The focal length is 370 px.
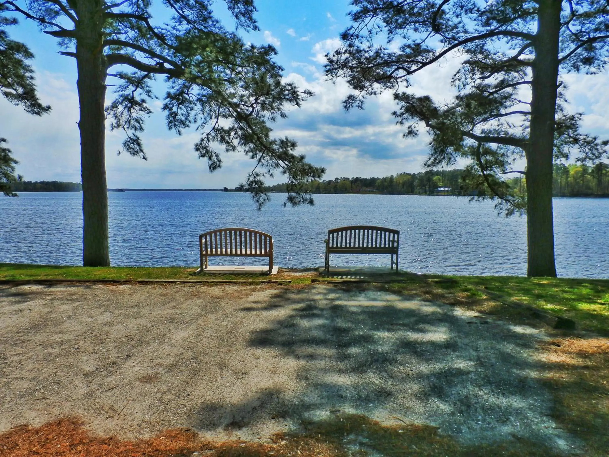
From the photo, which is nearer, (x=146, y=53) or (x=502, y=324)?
(x=502, y=324)

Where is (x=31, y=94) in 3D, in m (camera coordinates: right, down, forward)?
(-9.44, -4.64, 12.78)

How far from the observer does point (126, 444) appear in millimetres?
2566

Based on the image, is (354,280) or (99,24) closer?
(354,280)

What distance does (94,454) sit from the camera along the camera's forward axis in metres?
2.46

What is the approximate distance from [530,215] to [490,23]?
202 inches

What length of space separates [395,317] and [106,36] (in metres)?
10.9

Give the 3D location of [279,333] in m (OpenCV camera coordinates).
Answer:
(-0.31, 1.31, 4.62)

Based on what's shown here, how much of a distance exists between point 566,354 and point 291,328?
3.09 meters

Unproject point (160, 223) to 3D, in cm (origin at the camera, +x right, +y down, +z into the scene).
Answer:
(-1624, -52, 4169)

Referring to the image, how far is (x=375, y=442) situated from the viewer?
8.31ft

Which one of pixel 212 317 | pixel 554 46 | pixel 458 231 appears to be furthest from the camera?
pixel 458 231

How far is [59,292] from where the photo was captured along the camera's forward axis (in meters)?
6.54

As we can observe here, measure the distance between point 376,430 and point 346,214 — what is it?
2143 inches

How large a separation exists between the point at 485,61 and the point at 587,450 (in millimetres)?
10888

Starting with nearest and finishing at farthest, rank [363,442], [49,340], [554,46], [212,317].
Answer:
[363,442], [49,340], [212,317], [554,46]

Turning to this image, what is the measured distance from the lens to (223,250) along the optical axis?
9.74 meters

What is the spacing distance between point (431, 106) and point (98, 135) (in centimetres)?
943

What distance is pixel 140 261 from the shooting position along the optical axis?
61.8ft

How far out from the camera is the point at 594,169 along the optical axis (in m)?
10.9

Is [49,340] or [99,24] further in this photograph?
[99,24]

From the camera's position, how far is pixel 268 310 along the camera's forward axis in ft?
18.3

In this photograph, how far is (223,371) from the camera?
3.62 metres
